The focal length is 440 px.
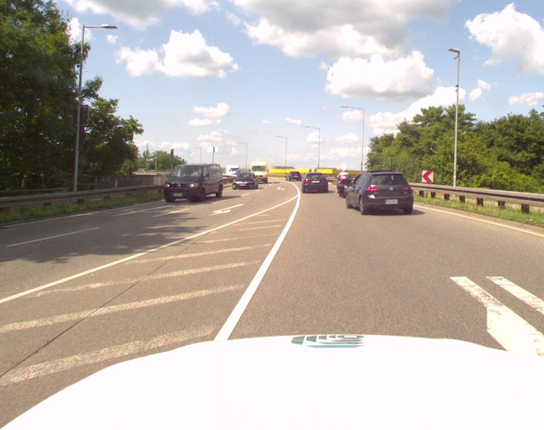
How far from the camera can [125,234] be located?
11567mm

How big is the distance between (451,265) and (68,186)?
860 inches

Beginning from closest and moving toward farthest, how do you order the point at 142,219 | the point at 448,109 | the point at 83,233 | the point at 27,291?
the point at 27,291 → the point at 83,233 → the point at 142,219 → the point at 448,109

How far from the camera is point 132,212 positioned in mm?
18060

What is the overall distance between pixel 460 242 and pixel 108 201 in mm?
16271

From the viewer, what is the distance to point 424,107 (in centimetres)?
4774

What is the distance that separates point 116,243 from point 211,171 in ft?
47.8

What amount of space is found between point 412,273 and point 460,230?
16.3 ft

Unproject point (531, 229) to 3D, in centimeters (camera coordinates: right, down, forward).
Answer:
(635, 35, 1027)

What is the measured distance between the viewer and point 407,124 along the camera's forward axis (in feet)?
150

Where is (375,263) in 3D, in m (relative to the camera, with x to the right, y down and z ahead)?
(1.69, 0.76, 7.07)

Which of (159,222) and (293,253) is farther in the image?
(159,222)

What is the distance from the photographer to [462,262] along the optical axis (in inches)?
277

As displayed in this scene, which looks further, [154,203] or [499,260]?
[154,203]

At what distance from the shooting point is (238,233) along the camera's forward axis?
11.2 metres

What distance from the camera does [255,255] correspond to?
323 inches

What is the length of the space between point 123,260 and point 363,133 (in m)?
44.1

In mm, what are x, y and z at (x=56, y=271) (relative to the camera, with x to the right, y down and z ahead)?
(-3345, 835, 7618)

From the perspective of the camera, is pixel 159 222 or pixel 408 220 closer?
pixel 408 220

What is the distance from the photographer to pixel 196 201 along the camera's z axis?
24102 mm

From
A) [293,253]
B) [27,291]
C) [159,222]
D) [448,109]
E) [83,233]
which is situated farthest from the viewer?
[448,109]

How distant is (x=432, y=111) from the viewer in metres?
46.9

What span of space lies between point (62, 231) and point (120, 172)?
20983 mm
